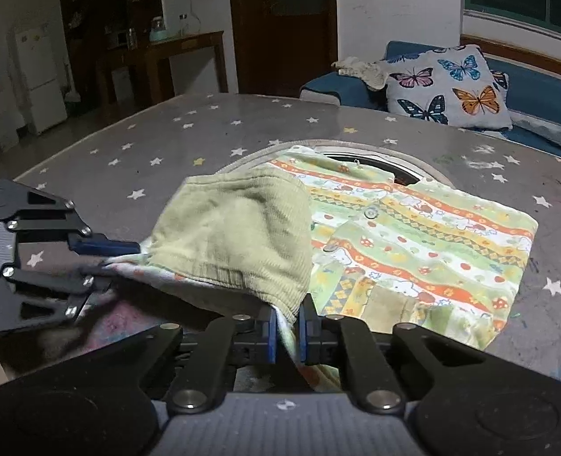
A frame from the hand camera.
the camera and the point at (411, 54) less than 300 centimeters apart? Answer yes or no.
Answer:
Yes
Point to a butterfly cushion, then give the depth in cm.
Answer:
(446, 91), 129.8 centimeters
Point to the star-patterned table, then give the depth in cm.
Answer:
(179, 137), 55.2 centimeters
